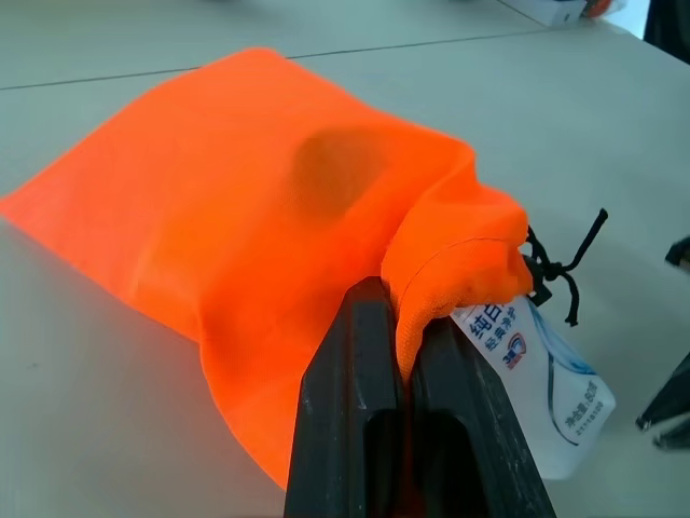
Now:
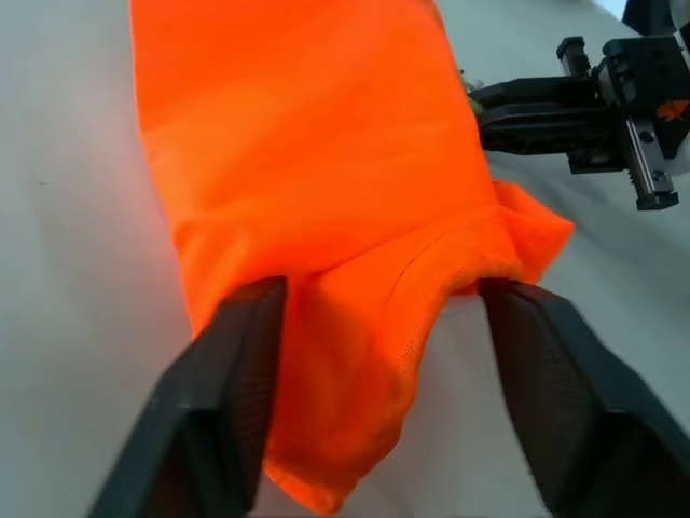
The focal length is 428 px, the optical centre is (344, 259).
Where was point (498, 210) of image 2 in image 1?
moved
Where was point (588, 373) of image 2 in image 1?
on the gripper
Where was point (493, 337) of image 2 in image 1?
on the gripper
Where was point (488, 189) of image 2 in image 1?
moved
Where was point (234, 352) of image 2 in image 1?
on the gripper
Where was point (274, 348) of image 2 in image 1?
on the gripper
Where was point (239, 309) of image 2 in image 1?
on the gripper
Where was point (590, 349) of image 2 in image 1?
on the gripper
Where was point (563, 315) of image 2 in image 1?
on the gripper
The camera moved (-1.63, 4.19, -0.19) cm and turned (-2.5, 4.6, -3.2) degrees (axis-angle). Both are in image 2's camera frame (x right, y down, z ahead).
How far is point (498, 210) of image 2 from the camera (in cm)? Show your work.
Match in image 1: it moved, so can't triangulate
Depth by eye ≈ 11.3 cm
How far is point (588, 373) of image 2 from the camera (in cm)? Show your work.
Match in image 1: it moves with the camera, so can't triangulate
Depth by eye ≈ 6.3 cm
